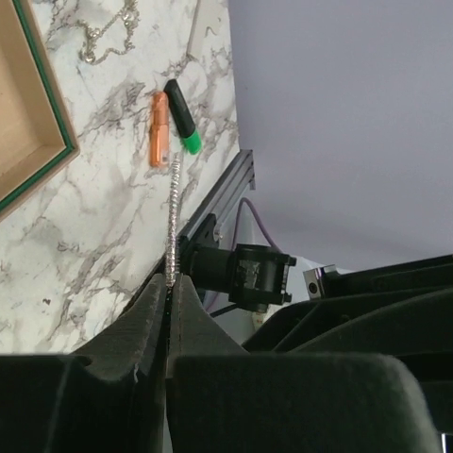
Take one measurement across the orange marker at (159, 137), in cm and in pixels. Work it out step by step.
True span ~ 8.4 cm
Opposite edges: (159, 92), (159, 166)
Span in the image = 166 - 92 = 74 px
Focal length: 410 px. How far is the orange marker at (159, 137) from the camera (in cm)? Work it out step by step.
Depth = focal length * true span / span in the image = 410 * 8.4 / 74 = 46.5 cm
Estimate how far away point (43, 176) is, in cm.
24.3
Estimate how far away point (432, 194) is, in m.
0.73
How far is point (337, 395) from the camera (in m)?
0.03
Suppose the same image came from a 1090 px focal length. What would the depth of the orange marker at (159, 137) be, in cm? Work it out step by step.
Depth = focal length * true span / span in the image = 1090 * 8.4 / 74 = 123.7 cm
